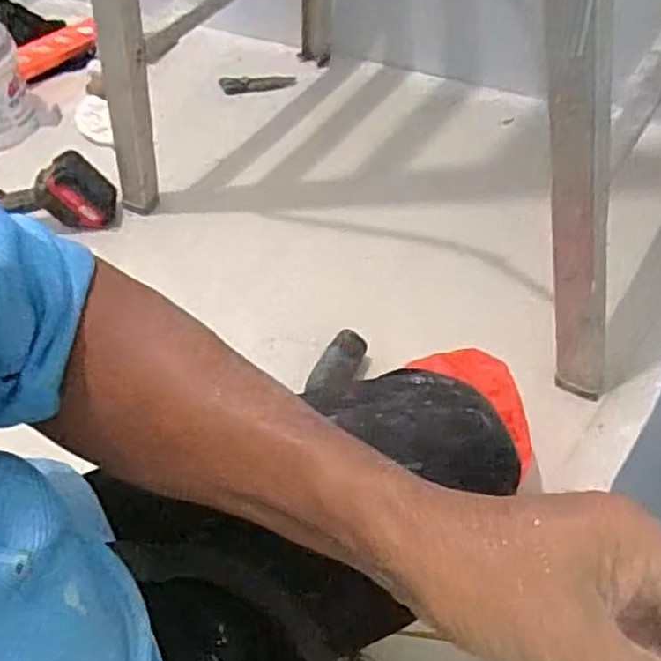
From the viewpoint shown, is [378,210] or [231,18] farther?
[231,18]

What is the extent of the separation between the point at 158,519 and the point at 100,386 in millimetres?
142

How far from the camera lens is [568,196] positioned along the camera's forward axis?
72.0cm

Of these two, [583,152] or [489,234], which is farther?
[489,234]

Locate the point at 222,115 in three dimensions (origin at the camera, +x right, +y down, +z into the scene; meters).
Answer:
(-0.229, -0.458, 1.499)

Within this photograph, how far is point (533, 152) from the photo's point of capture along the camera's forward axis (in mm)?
1188

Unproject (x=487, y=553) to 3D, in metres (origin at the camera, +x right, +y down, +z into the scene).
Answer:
(0.059, 0.084, 0.250)

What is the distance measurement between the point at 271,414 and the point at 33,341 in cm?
11.9

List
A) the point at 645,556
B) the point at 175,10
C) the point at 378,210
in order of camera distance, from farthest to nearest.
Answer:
the point at 378,210, the point at 175,10, the point at 645,556

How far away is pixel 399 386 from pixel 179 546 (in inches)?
7.48

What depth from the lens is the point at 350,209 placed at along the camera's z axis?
3.931 ft

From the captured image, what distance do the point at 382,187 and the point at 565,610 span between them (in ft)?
3.451

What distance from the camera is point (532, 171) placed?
3.839 ft

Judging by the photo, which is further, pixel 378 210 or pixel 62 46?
pixel 62 46

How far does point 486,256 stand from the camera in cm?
111.1

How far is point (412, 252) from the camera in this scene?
44.68 inches

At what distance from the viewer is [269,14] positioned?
1.435 m

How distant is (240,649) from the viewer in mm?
424

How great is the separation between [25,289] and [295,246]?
0.864 meters

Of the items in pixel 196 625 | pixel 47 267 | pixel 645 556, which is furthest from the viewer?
pixel 196 625

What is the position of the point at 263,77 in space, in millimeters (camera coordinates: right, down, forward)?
(-142, -536, 1498)

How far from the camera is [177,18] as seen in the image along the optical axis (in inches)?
41.84

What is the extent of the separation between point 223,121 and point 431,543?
137.5 cm
